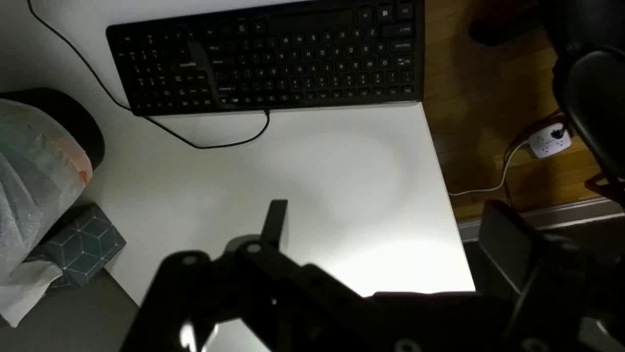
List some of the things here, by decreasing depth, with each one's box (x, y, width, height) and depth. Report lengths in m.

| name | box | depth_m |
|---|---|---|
| white power strip | [528, 123, 44, 35] | 1.143 |
| patterned tissue box | [40, 204, 86, 84] | 0.679 |
| black round object | [0, 88, 105, 82] | 0.584 |
| white plastic bag | [0, 99, 92, 186] | 0.488 |
| black keyboard | [106, 0, 318, 116] | 0.464 |

